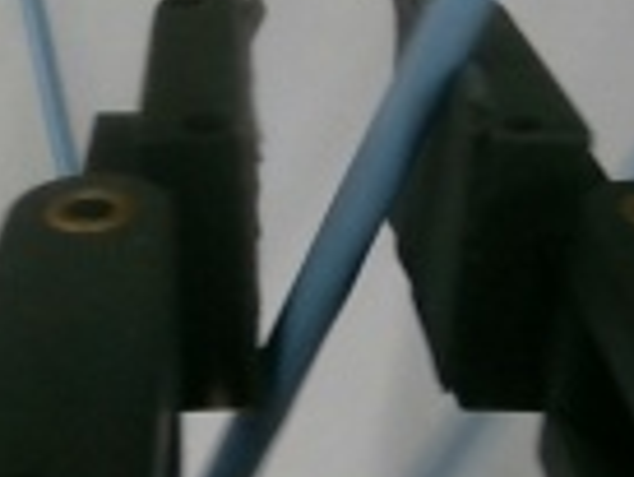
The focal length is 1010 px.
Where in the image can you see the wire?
[432,67]

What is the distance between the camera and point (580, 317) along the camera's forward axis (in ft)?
0.27

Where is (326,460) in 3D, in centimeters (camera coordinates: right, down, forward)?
(0.1, 4.5, 21.2)

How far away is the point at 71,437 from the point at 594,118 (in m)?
0.20

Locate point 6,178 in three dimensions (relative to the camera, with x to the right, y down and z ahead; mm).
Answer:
(-72, -14, 229)

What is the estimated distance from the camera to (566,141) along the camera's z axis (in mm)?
87

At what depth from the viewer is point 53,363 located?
2.58 inches

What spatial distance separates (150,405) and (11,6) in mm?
206

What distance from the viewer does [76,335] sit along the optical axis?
2.67 inches

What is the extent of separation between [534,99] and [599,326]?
0.03 metres

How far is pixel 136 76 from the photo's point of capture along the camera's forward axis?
0.24 metres

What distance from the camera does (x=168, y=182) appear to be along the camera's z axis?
0.289 ft

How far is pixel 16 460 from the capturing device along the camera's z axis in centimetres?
5.8

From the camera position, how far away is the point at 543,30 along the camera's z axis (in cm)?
25.1
